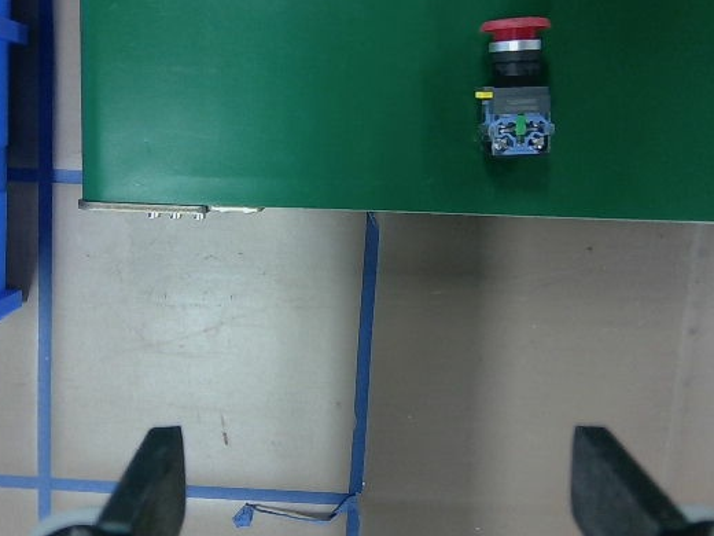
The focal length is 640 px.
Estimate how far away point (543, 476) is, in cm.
49.1
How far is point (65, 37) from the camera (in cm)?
44.9
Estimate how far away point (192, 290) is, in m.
0.471
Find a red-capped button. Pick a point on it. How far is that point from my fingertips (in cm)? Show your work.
Where the fingertips would meet: at (383, 438), depth ≈ 16.0 cm
Red-capped button: at (512, 28), depth ≈ 37.4 cm
Ahead = object depth - fingertip depth = 37.4 - 16.0 = 21.4 cm
Right of the fingertips ≈ 9.2 cm
Down from the fingertips ≈ -16.4 cm
Distance = sqrt(ahead^2 + right^2 + down^2) = sqrt(21.4^2 + 9.2^2 + (-16.4)^2) = 28.5 cm
